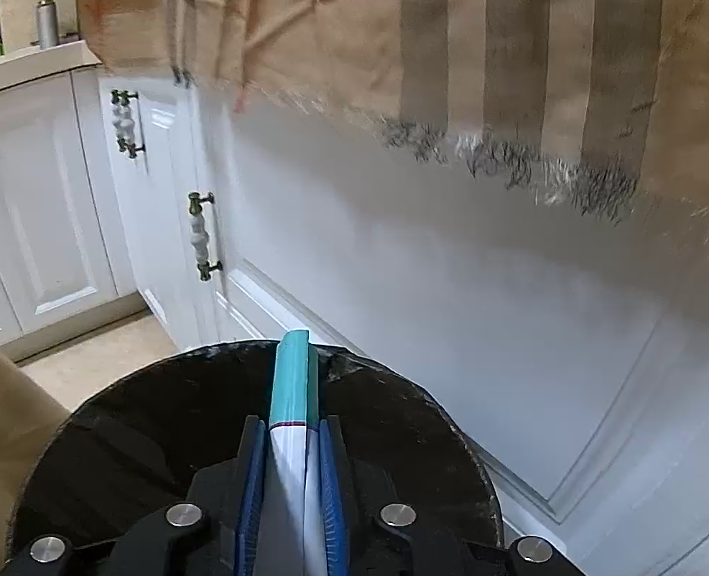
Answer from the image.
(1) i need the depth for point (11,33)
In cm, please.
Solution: 92.6cm
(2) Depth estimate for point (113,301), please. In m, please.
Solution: 1.104m
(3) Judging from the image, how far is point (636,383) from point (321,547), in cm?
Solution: 18.0cm
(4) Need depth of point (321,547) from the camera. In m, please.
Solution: 0.081m
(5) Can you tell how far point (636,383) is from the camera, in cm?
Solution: 18.4cm
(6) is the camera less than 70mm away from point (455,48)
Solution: no
